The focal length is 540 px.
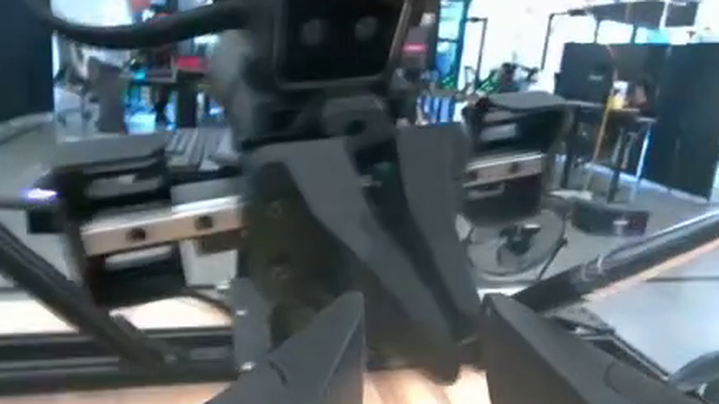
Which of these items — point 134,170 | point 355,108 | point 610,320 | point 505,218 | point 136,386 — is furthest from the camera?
point 610,320

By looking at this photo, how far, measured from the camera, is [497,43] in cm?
504.8

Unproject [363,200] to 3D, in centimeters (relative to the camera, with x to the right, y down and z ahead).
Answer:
(0.1, 0.0, 16.0)

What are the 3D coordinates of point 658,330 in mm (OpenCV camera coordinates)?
(1485, 638, 2555)

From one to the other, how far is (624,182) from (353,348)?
5249 millimetres

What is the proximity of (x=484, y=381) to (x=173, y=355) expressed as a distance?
302 mm

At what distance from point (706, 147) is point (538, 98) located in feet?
17.616

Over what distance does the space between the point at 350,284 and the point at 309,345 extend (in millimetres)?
75

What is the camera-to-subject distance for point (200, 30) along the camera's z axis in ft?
0.707

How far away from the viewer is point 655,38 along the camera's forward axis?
484.4 centimetres

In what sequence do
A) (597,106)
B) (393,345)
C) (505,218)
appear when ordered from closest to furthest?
(393,345), (505,218), (597,106)

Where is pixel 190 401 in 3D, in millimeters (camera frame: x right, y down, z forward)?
(-146, 173, 459)

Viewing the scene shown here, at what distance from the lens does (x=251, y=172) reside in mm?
158

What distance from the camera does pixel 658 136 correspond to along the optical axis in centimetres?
473.3

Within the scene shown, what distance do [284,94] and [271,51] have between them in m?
0.016

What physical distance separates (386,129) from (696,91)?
5403mm

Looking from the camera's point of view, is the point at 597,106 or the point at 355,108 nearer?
the point at 355,108

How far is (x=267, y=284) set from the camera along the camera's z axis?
174 mm

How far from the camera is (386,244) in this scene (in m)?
0.152

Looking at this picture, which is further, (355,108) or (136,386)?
(136,386)

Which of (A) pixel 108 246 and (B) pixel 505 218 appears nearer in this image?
(A) pixel 108 246

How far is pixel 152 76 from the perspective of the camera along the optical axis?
4176 millimetres

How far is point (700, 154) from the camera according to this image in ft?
15.256
